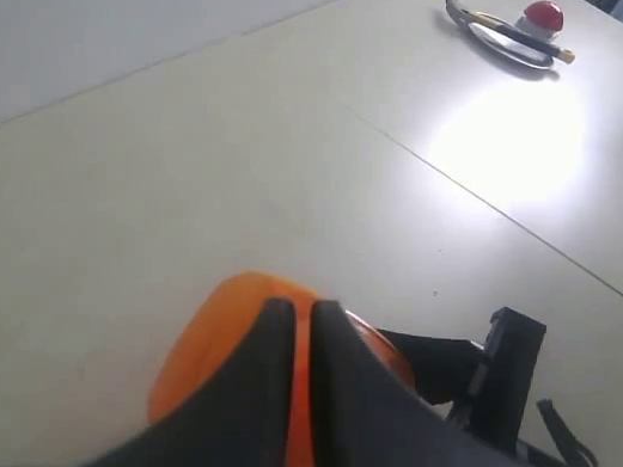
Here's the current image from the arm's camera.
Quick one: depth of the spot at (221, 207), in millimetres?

521 millimeters.

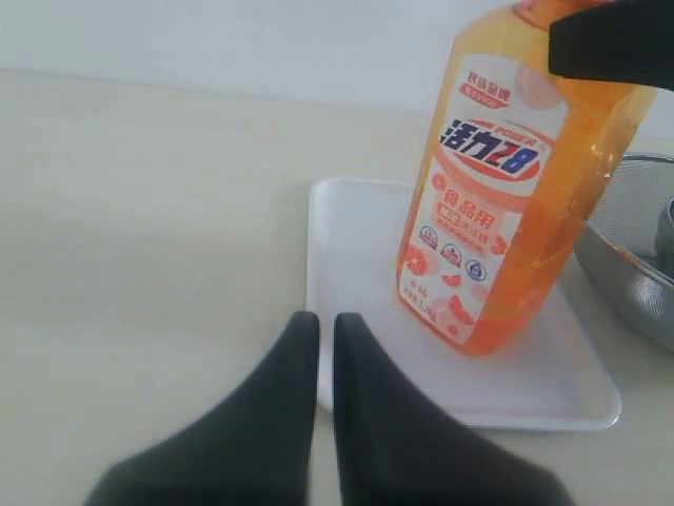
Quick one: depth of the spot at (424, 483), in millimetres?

53 millimeters.

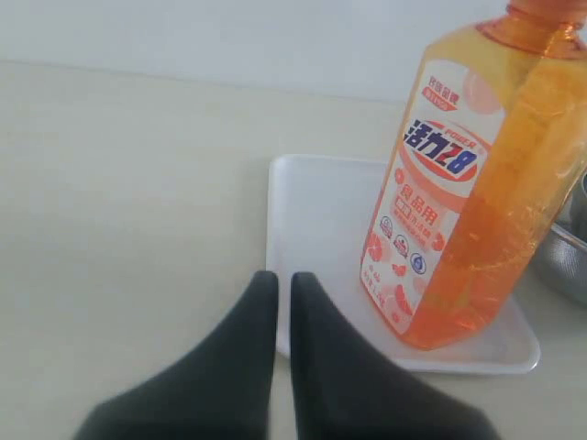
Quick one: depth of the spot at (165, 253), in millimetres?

365 millimeters.

